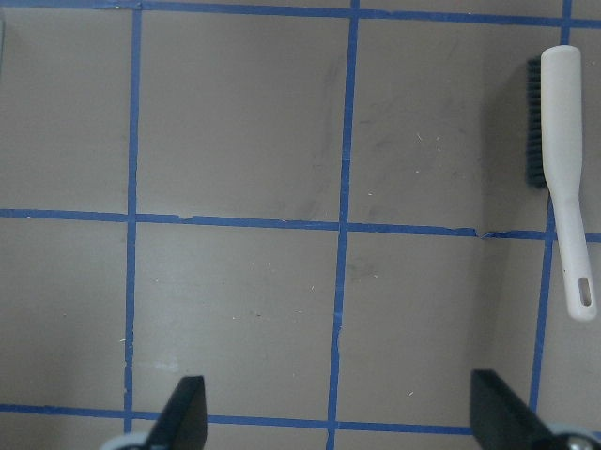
Is the spot at [269, 310] more in the foreground than the spot at [487, 398]? (Y/N)
N

I'd like the distance from the camera to the spot at [517, 41].
Approximately 481 millimetres

Tell me how far into the scene the spot at [289, 169] sits, measured from the camera.
Approximately 496 millimetres

How far off is the spot at [442, 372] from whoever took this picture?
Approximately 513 millimetres

